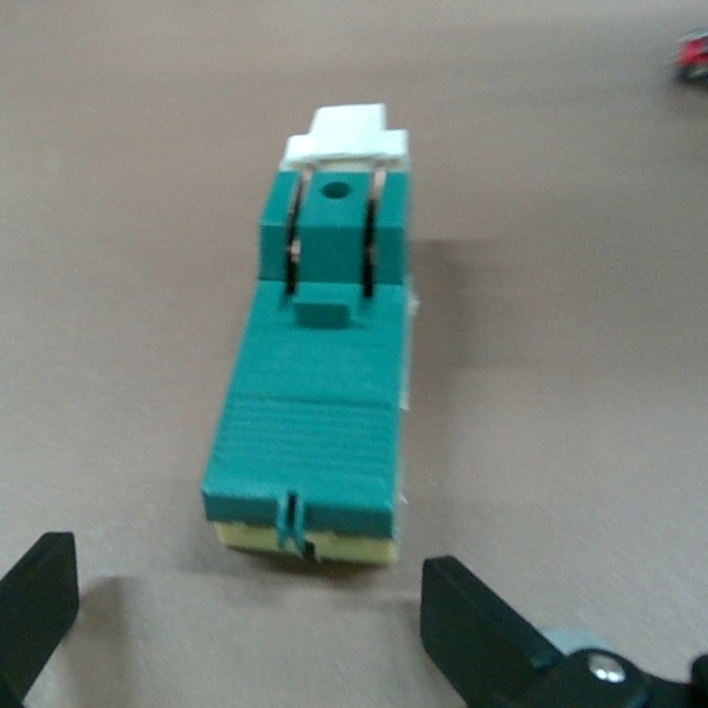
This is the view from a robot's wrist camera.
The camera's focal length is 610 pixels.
### Before I do anything, I need to know how wide the switch at (319, 382) is. [cm]
4.4

